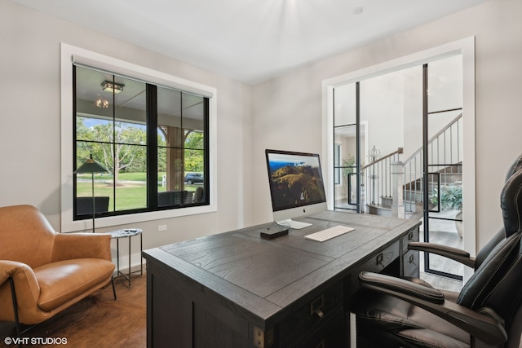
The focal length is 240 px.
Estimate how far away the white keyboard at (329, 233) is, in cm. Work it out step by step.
Edge pixels: (304, 237), (354, 229)
True size ≈ 32.4 cm
Size in the image = √((354 − 304)² + (237 − 229)²) = 51 px
Distance from the camera = focal length × true size / size in the image = 240 × 32.4 / 51 = 152.5 cm
